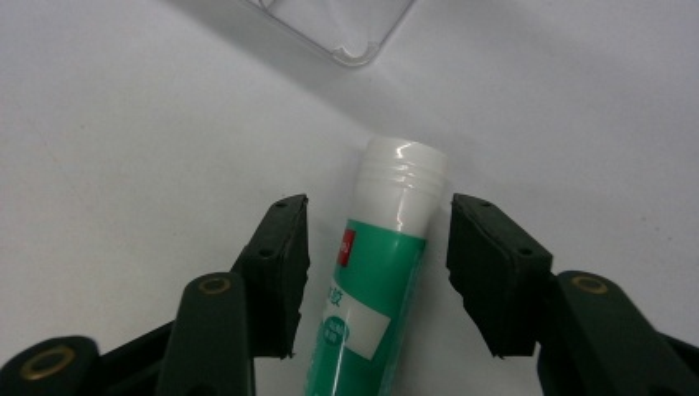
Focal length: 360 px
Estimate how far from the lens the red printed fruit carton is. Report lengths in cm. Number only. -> Not visible
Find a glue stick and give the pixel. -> x=375, y=289
